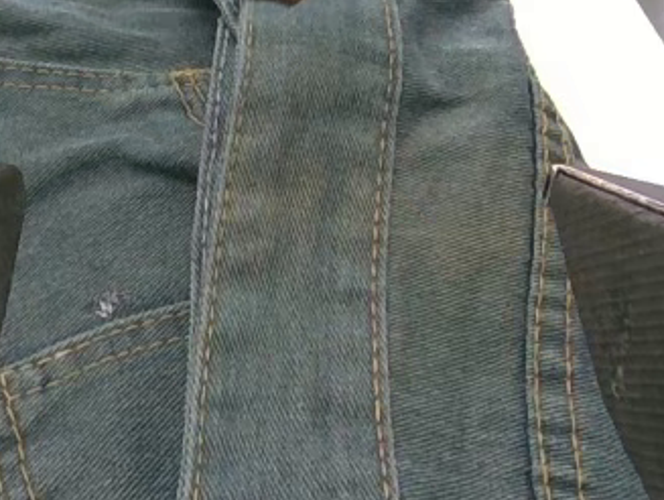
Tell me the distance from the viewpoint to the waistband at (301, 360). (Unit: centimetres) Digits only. 18.7
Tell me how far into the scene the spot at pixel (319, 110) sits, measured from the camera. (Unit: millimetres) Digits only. 230
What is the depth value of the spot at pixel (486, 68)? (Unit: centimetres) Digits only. 25.7
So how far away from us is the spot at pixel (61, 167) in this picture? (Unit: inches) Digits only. 7.9
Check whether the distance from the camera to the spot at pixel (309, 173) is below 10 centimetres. No
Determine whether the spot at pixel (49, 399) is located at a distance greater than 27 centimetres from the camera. No
